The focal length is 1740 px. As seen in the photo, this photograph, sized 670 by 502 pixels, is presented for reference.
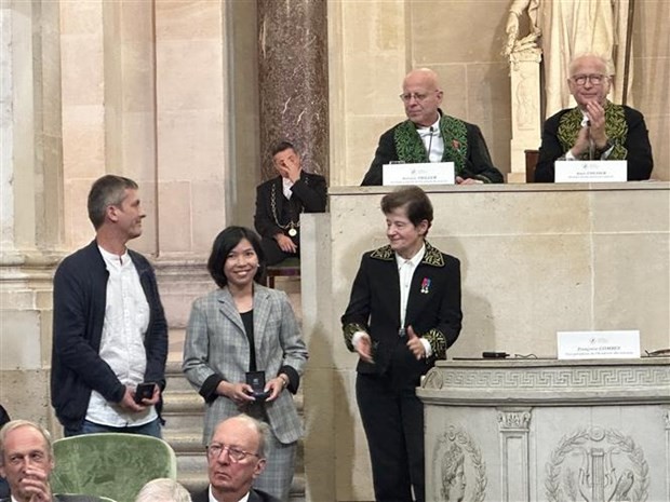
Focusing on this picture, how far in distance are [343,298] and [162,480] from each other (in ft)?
10.6

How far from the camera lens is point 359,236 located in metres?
8.53

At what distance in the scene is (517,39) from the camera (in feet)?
42.5

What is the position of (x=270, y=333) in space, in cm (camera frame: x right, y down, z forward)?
(-28, 36, 760)

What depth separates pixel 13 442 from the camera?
239 inches

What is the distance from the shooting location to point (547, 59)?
12.8m

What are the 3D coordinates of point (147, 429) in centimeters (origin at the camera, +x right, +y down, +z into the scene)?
(-80, 76, 746)

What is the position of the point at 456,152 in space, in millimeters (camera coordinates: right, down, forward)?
(588, -476, 8430)

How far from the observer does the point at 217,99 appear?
11.8 meters

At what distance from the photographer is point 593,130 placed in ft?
26.9

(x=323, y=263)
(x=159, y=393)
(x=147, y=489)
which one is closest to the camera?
(x=147, y=489)

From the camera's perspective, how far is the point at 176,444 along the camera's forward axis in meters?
8.90

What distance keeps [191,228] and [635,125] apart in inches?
164

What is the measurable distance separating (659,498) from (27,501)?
2347mm

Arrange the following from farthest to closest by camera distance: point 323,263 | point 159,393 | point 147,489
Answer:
1. point 323,263
2. point 159,393
3. point 147,489

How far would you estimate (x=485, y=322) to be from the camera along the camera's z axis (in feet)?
27.8

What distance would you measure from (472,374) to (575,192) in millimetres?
1994

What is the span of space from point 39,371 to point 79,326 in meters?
1.76

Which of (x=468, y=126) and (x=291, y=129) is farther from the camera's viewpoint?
(x=291, y=129)

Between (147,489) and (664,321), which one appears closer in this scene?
(147,489)

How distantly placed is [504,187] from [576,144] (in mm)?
408

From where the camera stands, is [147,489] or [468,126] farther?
[468,126]

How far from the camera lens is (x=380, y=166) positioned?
8523 mm
